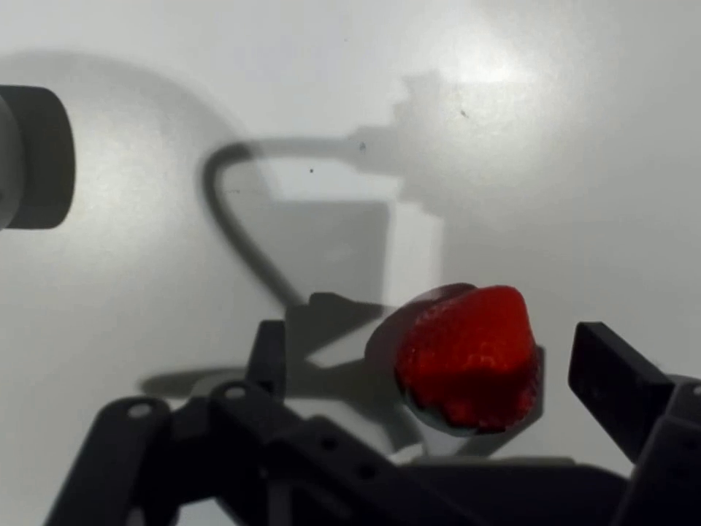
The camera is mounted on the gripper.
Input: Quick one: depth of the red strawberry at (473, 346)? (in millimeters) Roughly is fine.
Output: The depth of the red strawberry at (473, 346) is 160 millimetres.
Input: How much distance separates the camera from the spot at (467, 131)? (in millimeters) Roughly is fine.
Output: The camera sees the spot at (467, 131) at a depth of 184 millimetres.
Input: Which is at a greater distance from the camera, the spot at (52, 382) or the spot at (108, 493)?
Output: Comparing how far the spot at (52, 382) and the spot at (108, 493) are from the camera, the farther is the spot at (52, 382).
